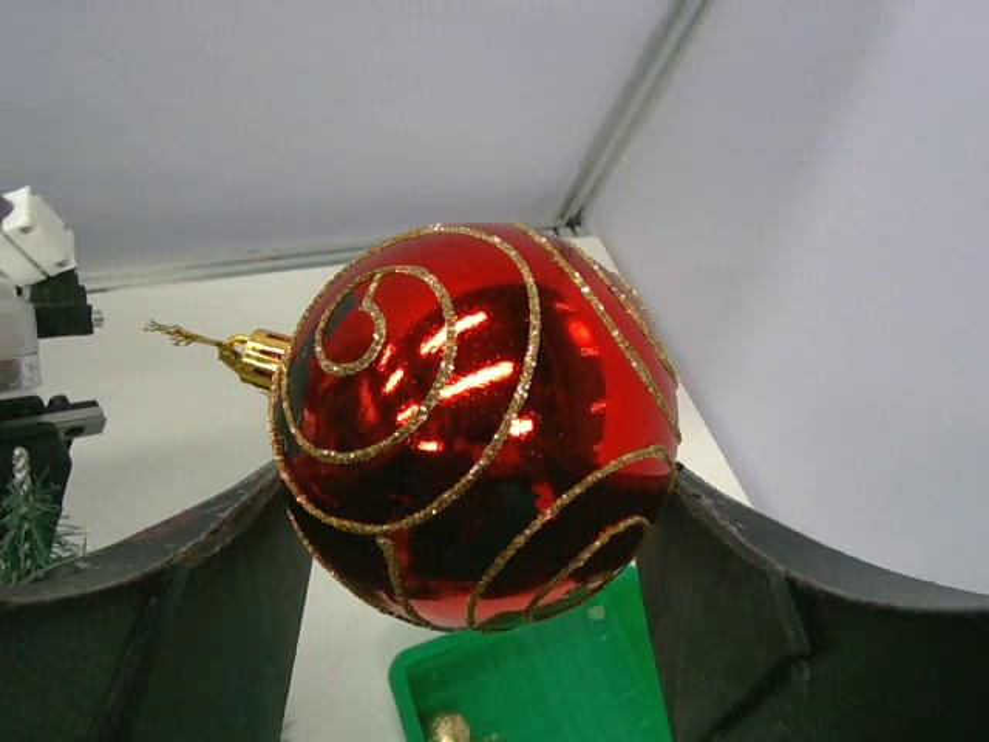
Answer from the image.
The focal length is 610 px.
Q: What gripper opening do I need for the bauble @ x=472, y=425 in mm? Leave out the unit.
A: 68
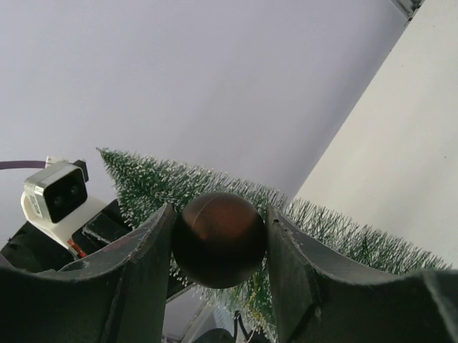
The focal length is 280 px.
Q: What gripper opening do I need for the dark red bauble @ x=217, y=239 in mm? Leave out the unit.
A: 44
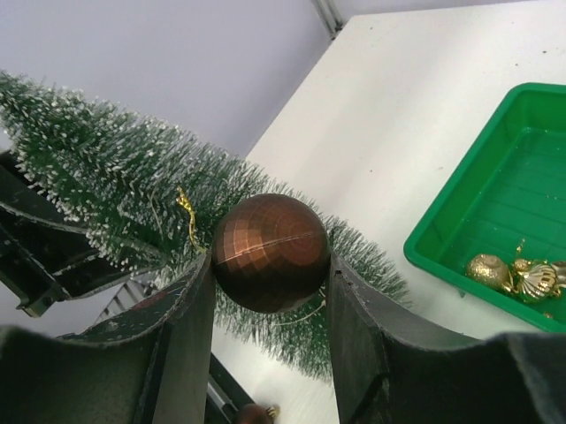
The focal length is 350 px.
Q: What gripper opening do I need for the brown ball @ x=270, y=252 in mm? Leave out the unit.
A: 46
